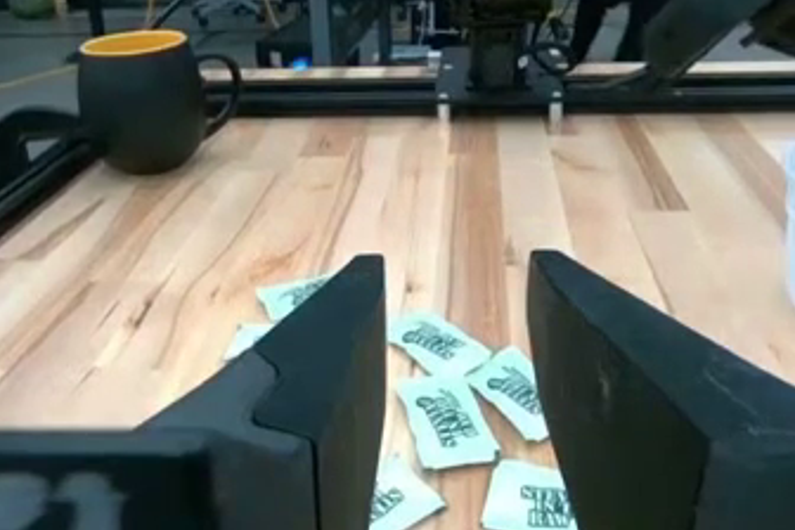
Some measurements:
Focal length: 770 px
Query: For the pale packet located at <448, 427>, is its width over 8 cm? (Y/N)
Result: N
